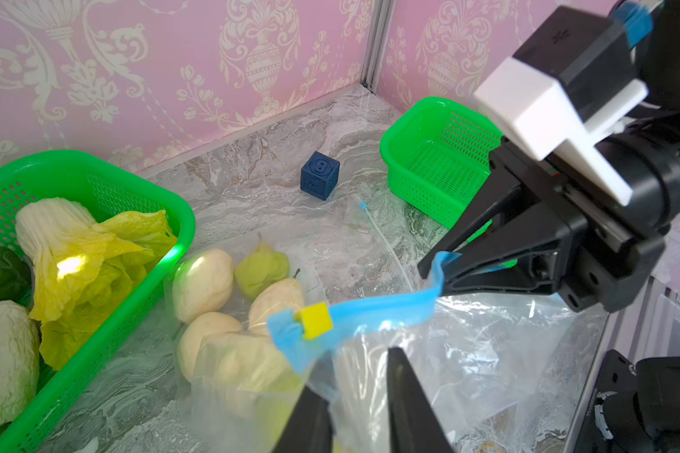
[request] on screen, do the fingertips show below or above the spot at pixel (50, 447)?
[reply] Above
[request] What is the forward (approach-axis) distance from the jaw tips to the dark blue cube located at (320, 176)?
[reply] Roughly 42.2cm
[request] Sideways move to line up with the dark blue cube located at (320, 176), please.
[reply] Left 7.4cm
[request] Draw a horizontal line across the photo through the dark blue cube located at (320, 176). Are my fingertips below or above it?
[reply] Below
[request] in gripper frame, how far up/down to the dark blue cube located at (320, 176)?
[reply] Down 12.7cm
